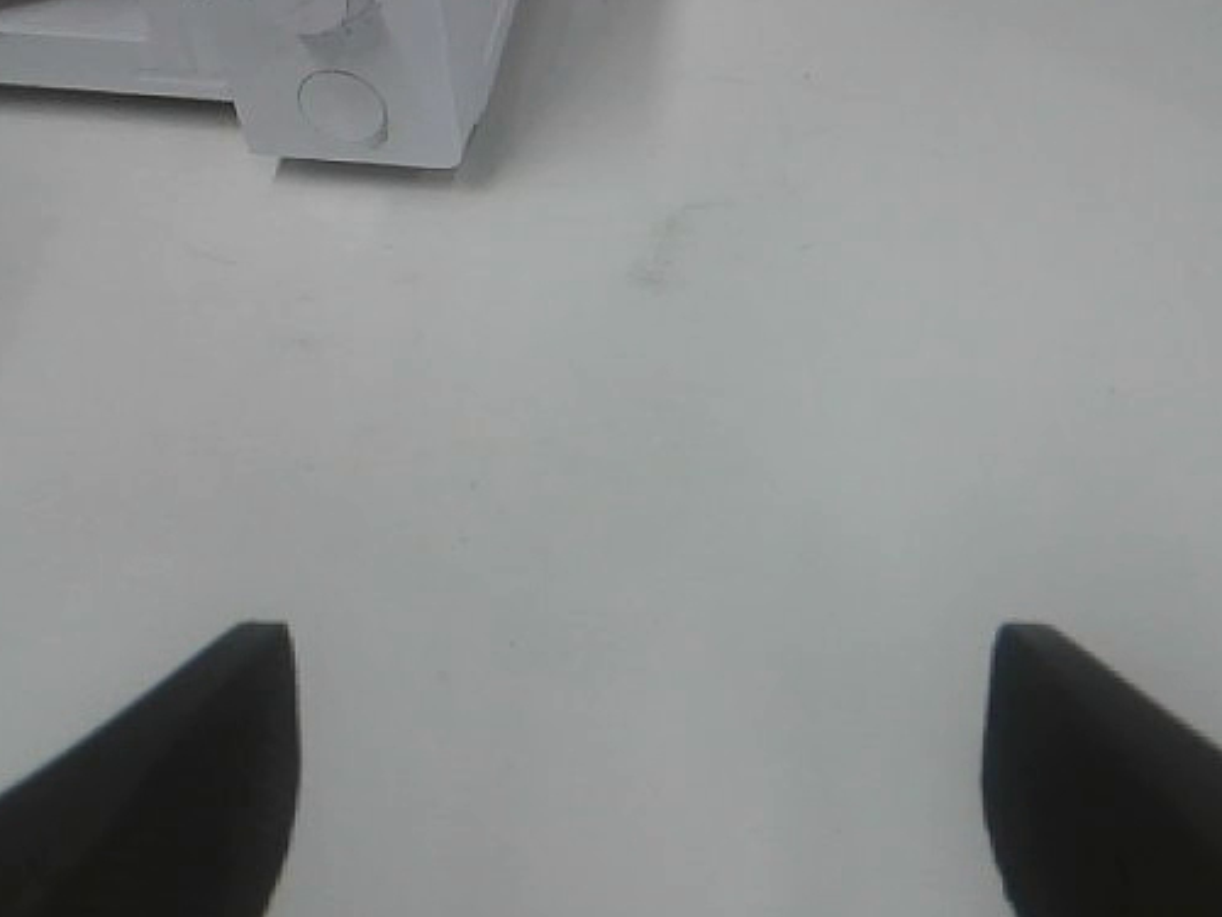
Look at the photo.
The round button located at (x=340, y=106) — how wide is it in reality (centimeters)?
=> 3.5 centimeters
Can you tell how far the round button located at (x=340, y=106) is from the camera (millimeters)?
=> 500 millimeters
